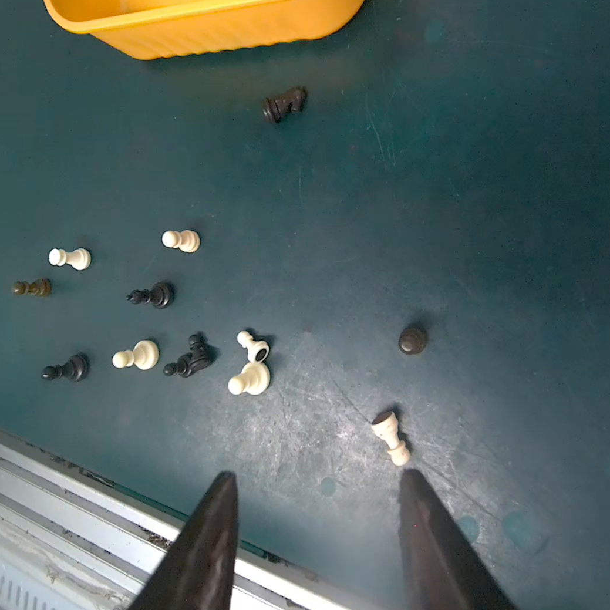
**Question:** For a robot that picked up the black knight, which way would it carry it to reach the toppled cream pawn at pixel 387,437, left or right in the frame?
**Answer:** right

**Question:** Image question: is the black knight up or down from the dark brown pawn at pixel 413,339?
**Answer:** up

**Question:** State whether the dark brown pawn at pixel 413,339 appears to the left or right of the gripper in the photo.
**Answer:** right

**Question:** Which way does the toppled cream pawn at pixel 387,437 have to go in the picture to reach the black knight? Up or down?
**Answer:** up

